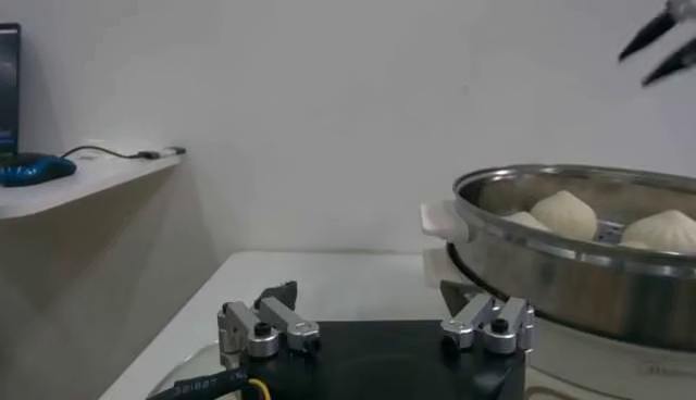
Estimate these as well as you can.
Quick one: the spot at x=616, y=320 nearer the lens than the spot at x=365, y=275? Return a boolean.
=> true
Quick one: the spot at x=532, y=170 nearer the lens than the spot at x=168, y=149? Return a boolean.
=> true
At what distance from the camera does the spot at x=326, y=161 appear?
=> roughly 699 millimeters
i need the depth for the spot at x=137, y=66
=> roughly 679 millimeters
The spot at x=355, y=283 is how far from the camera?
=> roughly 631 millimeters
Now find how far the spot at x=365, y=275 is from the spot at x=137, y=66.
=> roughly 589 millimeters
